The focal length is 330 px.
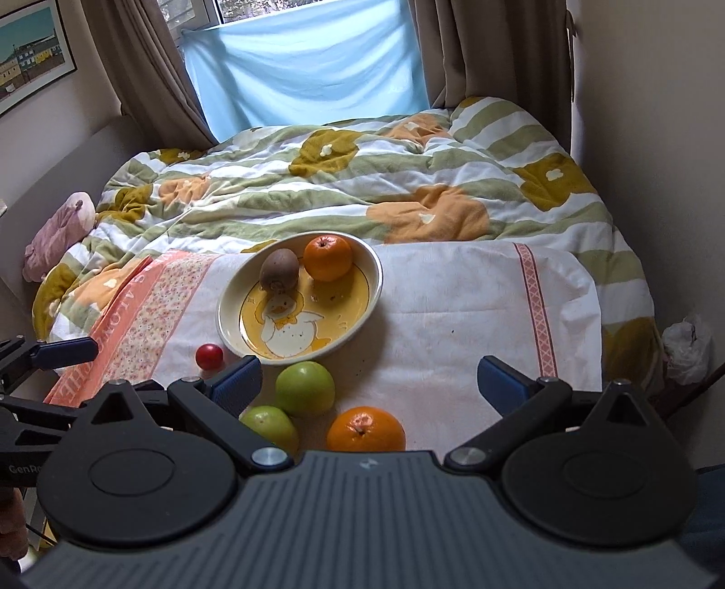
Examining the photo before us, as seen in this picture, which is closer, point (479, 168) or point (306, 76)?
point (479, 168)

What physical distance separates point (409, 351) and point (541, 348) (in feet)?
0.44

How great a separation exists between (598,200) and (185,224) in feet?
3.89

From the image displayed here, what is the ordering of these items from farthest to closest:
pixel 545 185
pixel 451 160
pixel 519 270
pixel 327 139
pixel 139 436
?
pixel 327 139 → pixel 451 160 → pixel 545 185 → pixel 519 270 → pixel 139 436

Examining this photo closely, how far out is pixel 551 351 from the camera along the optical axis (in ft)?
0.96

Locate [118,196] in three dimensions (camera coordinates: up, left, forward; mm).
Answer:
(349, 1058, 1126)

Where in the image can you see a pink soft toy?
[59, 231]

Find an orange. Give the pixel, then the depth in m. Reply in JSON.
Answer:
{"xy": [327, 258], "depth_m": 0.389}

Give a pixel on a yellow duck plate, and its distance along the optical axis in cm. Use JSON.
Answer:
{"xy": [227, 317], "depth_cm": 37.8}

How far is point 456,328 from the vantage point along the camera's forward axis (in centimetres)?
33.9

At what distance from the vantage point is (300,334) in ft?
1.20

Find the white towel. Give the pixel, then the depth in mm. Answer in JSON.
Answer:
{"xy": [453, 295], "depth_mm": 371}

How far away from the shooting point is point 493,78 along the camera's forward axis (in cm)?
102.1

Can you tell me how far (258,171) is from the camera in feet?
3.60

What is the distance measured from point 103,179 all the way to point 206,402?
1692mm

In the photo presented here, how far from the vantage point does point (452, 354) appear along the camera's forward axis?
0.32 meters

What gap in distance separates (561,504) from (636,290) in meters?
0.63

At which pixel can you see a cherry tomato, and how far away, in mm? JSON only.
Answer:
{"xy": [210, 356], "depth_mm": 346}

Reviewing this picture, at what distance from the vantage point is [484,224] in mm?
705

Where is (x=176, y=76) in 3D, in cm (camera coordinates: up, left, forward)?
(100.1, 94.4, 126.1)

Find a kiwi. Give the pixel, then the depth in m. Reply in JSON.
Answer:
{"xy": [279, 269], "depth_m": 0.397}

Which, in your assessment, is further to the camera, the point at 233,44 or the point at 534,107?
the point at 233,44

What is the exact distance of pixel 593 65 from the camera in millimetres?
795
